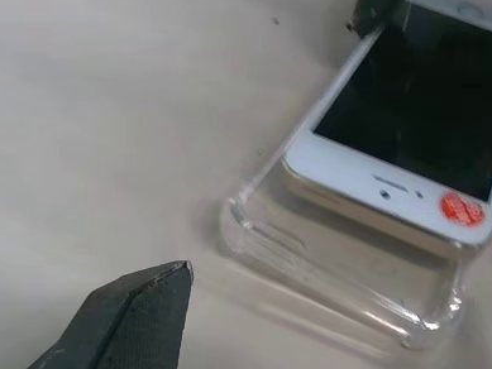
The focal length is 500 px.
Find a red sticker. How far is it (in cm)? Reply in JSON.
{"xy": [464, 212], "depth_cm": 12.6}
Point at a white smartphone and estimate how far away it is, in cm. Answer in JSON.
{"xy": [405, 147], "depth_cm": 13.8}
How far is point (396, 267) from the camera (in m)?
0.129
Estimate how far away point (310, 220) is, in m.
0.133
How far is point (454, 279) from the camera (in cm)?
13.0
